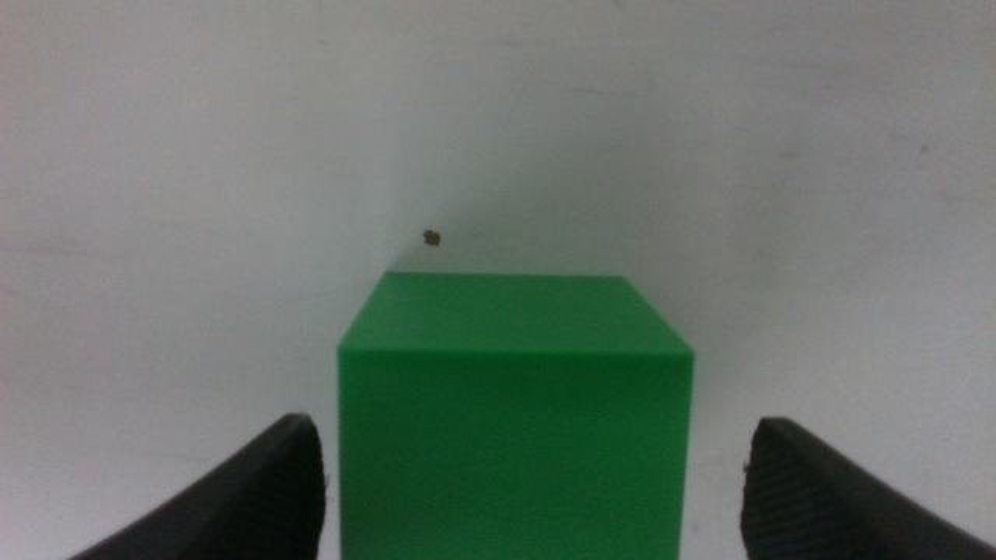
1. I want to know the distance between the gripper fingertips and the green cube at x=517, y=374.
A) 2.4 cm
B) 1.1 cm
A) 2.4 cm
